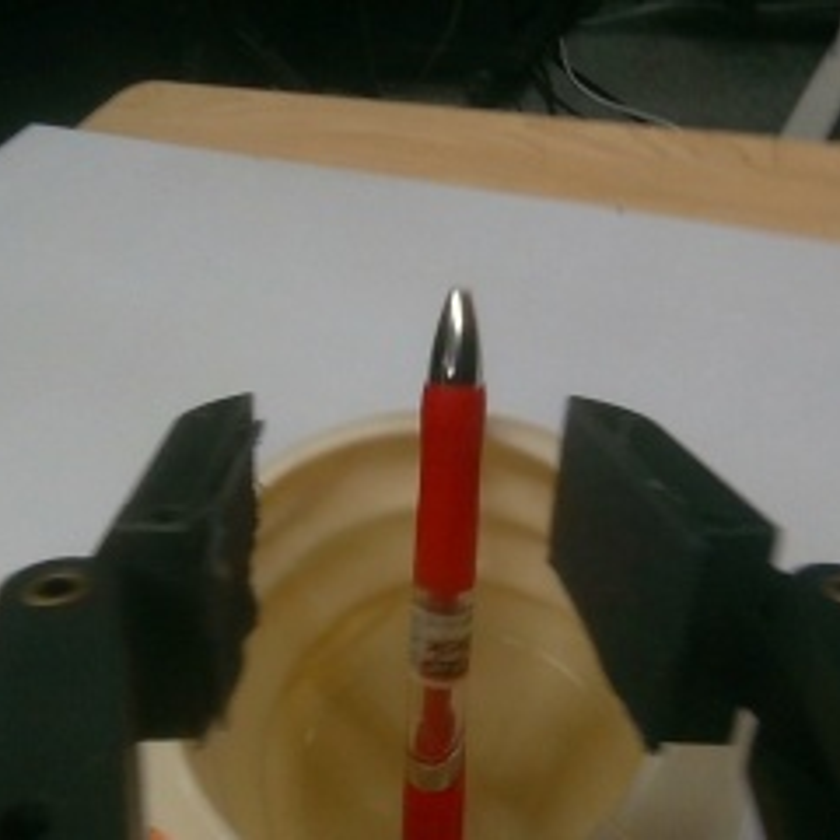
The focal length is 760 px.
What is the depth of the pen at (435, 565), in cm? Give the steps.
Real size ≈ 1.1 cm
Opposite edges: (414, 564), (473, 567)
Size in pixels = √((473 - 414)² + (567 - 564)²) = 59 px
Depth = focal length · real size / size in pixels = 760 · 1.1 / 59 = 14.2 cm
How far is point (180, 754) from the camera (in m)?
0.097
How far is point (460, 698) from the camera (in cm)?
14.3
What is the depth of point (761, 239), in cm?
29.3
